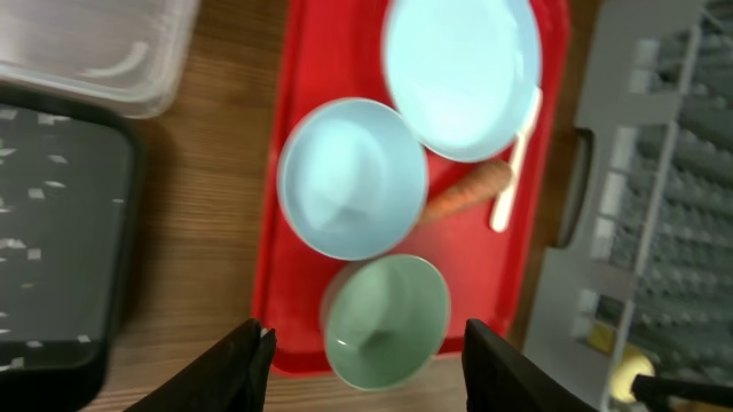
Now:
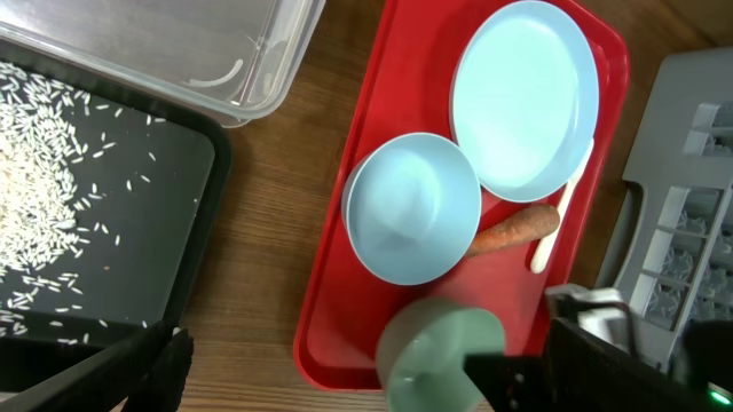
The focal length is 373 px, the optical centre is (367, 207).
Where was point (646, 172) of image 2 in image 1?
[595, 116]
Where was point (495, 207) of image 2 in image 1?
[447, 170]
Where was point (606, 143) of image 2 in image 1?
[553, 92]
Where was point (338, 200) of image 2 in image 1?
[273, 181]
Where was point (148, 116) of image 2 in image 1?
[47, 115]
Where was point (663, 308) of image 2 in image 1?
[627, 250]
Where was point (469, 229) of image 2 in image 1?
[416, 194]
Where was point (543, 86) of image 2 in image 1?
[481, 39]
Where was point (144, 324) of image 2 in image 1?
[85, 338]
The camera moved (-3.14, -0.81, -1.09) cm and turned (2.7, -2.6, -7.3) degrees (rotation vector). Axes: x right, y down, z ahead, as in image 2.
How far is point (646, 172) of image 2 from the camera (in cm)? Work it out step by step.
Match in image 1: (595, 116)
Lens distortion: small
Without the rotation = (595, 116) rotated by (-2.7, 2.6, 7.3) degrees = (626, 163)
Shift in x = 626 - 646 = -20 px
Pixels from centre = 626 - 367 = 259 px
Depth = (focal length * move right - pixels from centre * move ahead) / shift = (373 * (-3.14) - 259 * (-1.09)) / (-20) = (-1171.22 - (-282.31)) / (-20) = -888.91 / (-20) = 44.4 cm
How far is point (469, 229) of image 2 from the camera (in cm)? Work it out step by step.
Match in image 1: (416, 194)
Lens distortion: small
Without the rotation = (416, 194) rotated by (-2.7, 2.6, 7.3) degrees = (433, 219)
Shift in x = 433 - 469 = -36 px
Pixels from centre = 433 - 367 = 66 px
Depth = (focal length * move right - pixels from centre * move ahead) / shift = (373 * (-3.14) - 66 * (-1.09)) / (-36) = (-1171.22 - (-71.94)) / (-36) = -1099.28 / (-36) = 30.5 cm
